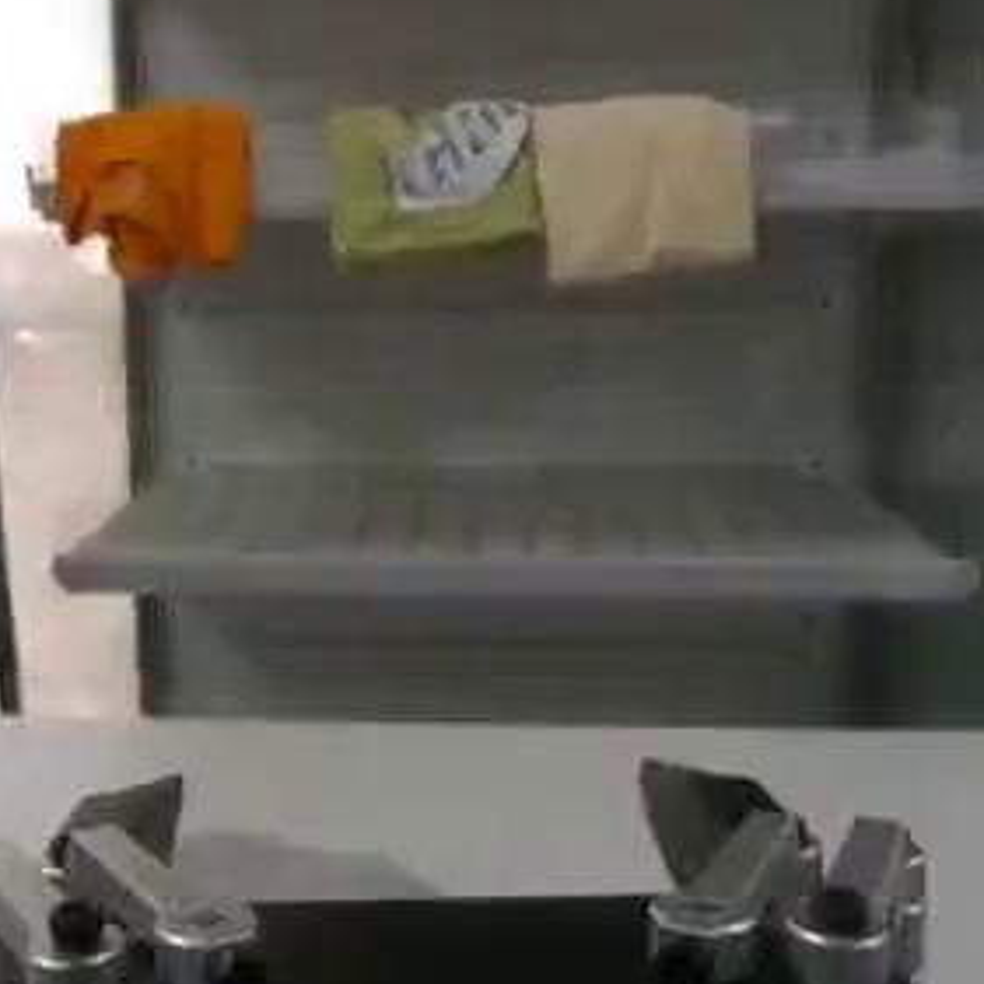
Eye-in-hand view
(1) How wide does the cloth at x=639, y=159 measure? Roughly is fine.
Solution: Looks like 0.19 meters.
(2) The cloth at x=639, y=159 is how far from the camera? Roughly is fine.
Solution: It's 1.03 meters away.
